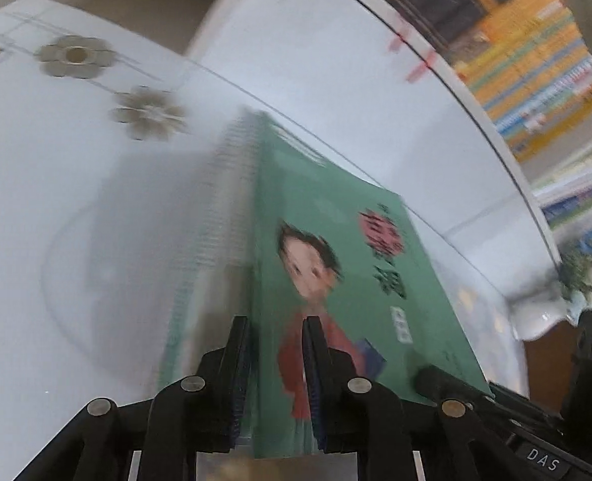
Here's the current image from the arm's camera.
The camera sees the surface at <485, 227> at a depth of 484 millimetres.
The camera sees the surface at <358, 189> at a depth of 250 millimetres.
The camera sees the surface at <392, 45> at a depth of 273 millimetres.
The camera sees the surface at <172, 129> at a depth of 239 millimetres.
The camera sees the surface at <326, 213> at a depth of 198 millimetres.
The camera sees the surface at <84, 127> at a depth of 183 millimetres.
